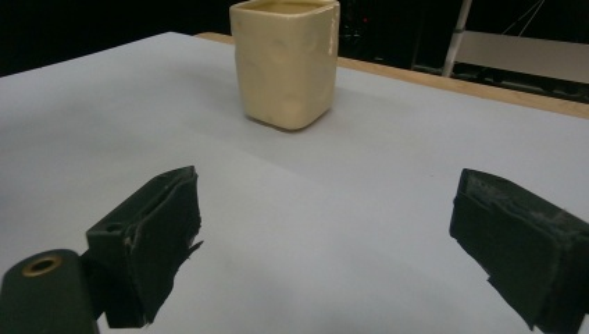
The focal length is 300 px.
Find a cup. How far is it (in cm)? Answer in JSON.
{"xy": [282, 31], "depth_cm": 24.4}
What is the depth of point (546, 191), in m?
0.234
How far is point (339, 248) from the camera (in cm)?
19.7
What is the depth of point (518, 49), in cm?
134.0
